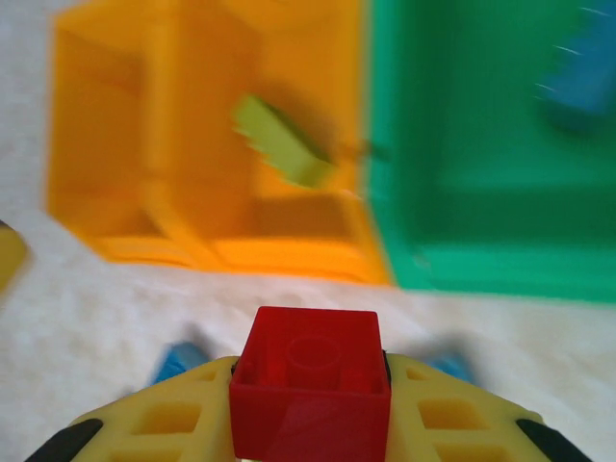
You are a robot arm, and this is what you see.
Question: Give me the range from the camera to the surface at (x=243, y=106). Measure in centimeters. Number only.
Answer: 23.2

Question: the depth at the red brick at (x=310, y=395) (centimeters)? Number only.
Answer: 6.8

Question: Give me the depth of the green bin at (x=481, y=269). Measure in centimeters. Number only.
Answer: 15.8

